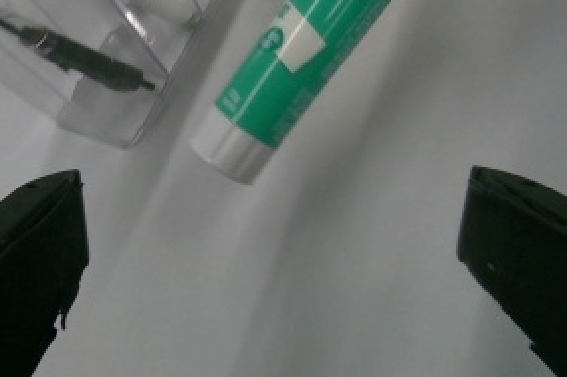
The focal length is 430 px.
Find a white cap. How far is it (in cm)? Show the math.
Location: (226, 147)
Edges: (201, 127), (259, 169)
Span in pixels = sqrt((259 - 201)^2 + (169 - 127)^2) = 72 px
Actual span: about 2.2 cm
Depth = focal length * actual span / span in pixels = 430 * 2.2 / 72 = 13.1 cm
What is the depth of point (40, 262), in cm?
7.4
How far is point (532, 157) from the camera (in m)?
0.155
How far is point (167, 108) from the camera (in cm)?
22.1
